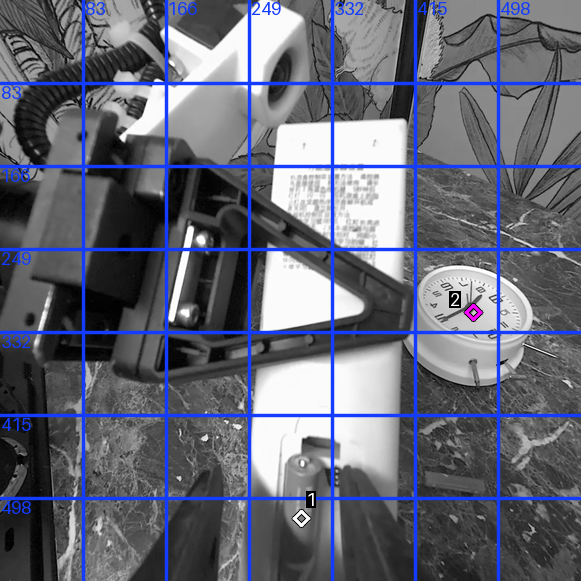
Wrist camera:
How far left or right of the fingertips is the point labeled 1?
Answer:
Right 0.8 cm.
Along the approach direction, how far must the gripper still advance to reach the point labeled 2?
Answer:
Roughly 21.7 cm.
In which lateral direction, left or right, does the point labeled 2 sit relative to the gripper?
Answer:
Right.
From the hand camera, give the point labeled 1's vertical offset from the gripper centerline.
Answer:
Down 0.8 cm.
